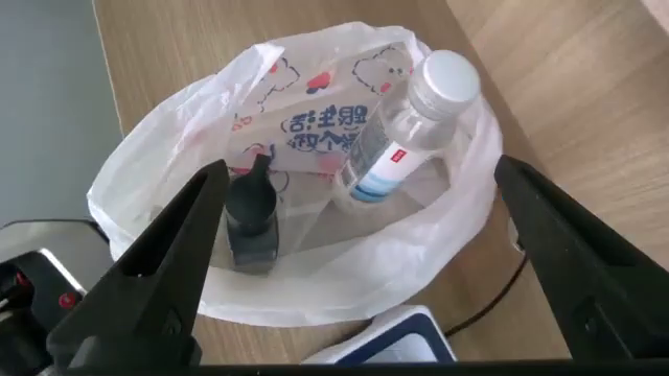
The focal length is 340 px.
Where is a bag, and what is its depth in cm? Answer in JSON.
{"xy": [284, 106], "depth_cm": 33.6}
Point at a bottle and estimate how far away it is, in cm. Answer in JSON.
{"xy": [408, 131], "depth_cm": 23.3}
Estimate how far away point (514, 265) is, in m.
0.401
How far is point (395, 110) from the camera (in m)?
0.231
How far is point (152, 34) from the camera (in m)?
0.382
